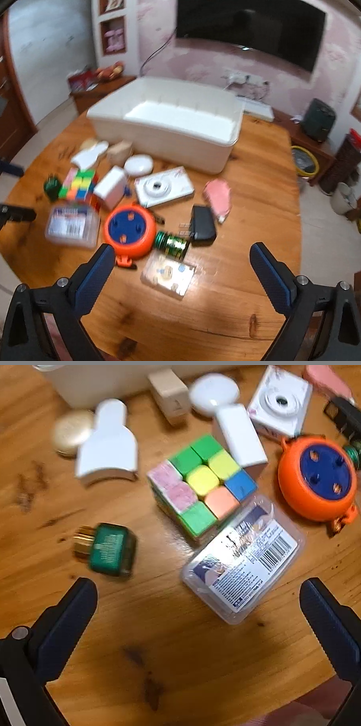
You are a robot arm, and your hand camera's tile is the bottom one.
To grasp the colourful cube at [202, 487], what opening width is needed (cm)? Just the number.
1.8
Can you tell me whether the wooden table at [155, 642] or the colourful cube at [202, 487] is closer to the camera?
colourful cube
Guess how far the green bottle at [106, 548] is from the lens. [cm] Just the number.
15.9
